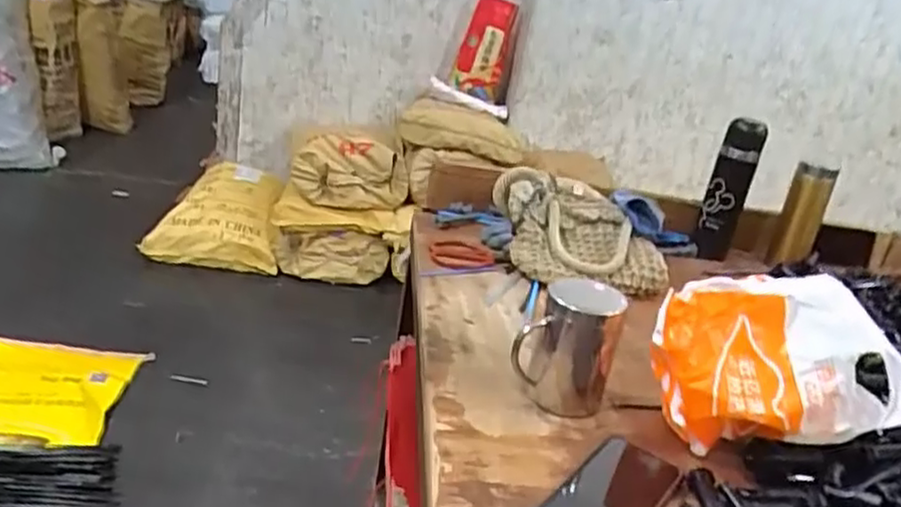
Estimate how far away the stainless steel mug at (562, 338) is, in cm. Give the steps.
Opposite edges: (584, 277), (545, 411)
True size ≈ 13.9 cm
Size in the image = √((584 - 545)² + (411 - 277)²) = 140 px
Focal length ≈ 710 px
Distance from the camera = focal length · true size / size in the image = 710 · 13.9 / 140 = 70.5 cm
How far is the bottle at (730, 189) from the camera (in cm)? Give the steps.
Opposite edges: (750, 118), (704, 259)
True size ≈ 24.6 cm
Size in the image = √((750 - 704)² + (259 - 118)²) = 148 px
Distance from the camera = focal length · true size / size in the image = 710 · 24.6 / 148 = 118.0 cm
